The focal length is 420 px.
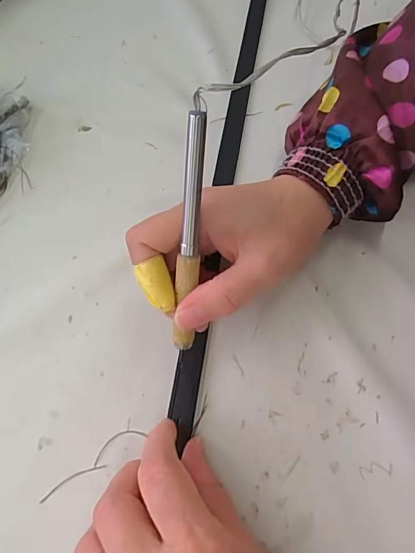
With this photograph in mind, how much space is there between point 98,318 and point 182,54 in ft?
0.770

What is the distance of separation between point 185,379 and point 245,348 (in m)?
0.040

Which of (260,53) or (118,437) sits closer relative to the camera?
(118,437)

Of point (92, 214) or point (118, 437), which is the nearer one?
point (118, 437)

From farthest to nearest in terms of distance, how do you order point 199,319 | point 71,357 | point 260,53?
point 260,53 → point 71,357 → point 199,319

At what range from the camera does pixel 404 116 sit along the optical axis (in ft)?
0.775

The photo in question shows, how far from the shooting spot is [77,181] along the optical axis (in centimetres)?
31.3

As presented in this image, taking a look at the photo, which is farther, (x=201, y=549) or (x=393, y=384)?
(x=393, y=384)

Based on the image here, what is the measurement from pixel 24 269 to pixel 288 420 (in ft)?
0.636

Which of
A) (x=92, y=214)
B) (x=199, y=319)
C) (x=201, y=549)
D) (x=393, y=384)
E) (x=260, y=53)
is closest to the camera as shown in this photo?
(x=201, y=549)

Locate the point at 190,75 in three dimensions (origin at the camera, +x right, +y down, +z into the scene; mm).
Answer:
(-15, -173, 336)

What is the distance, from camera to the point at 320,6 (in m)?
0.345

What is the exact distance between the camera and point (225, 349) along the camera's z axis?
10.42 inches

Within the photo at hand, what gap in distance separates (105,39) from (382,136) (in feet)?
0.899

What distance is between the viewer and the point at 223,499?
0.226 meters

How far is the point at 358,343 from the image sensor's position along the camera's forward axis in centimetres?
25.9

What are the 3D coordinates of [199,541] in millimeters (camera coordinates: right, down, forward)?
(-2, 103, 187)

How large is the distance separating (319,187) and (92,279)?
0.525 feet

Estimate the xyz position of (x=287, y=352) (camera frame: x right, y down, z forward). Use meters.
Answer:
(0.049, 0.044, 0.261)

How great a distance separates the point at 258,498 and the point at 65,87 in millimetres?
331

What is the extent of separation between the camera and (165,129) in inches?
12.69

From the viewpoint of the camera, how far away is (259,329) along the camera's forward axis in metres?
0.264

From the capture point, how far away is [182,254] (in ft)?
0.695
